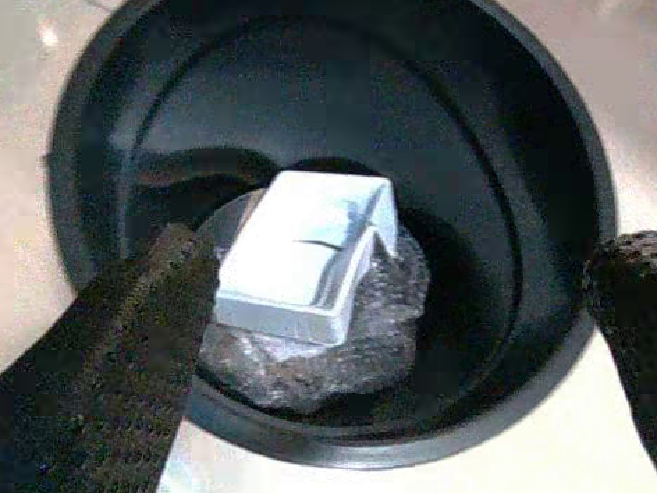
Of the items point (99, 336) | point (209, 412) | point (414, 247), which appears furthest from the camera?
point (414, 247)

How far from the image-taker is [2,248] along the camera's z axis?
43.9cm

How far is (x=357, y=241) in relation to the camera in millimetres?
380

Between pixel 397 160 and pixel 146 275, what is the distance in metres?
0.30

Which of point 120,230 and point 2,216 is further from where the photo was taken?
point 2,216

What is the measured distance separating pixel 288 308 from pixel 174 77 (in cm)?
16.7

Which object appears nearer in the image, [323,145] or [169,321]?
[169,321]

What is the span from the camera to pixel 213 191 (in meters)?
0.41

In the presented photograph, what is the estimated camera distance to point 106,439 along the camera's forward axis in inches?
2.60

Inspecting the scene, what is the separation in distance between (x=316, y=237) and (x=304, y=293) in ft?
0.14

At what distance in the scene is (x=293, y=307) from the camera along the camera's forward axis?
0.38 meters

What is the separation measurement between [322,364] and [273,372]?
0.03 metres

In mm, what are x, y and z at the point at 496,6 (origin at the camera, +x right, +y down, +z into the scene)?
(84, -120, 266)

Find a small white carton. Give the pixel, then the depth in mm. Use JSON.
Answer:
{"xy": [298, 252], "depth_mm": 407}

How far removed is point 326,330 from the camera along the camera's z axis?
37.5 cm

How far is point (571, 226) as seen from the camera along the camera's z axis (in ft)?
0.84

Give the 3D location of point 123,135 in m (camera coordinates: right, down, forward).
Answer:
(-0.096, -0.052, 0.266)

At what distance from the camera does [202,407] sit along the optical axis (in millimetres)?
202
